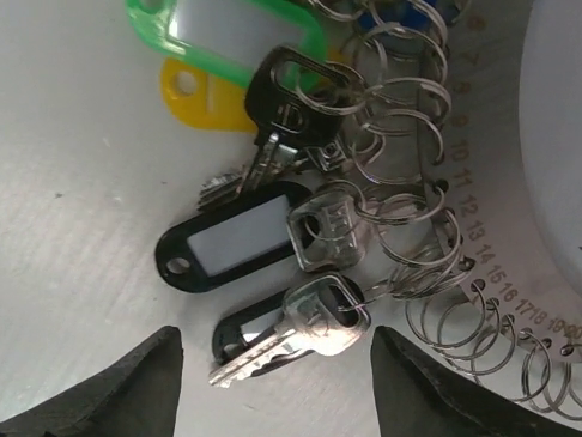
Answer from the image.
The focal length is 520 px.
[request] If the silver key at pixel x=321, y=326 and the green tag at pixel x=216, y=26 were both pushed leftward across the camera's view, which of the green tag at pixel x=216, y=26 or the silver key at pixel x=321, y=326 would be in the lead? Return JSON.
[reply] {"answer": "the green tag"}
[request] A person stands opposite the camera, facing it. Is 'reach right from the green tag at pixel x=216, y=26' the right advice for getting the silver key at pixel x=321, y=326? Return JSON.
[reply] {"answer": "no"}
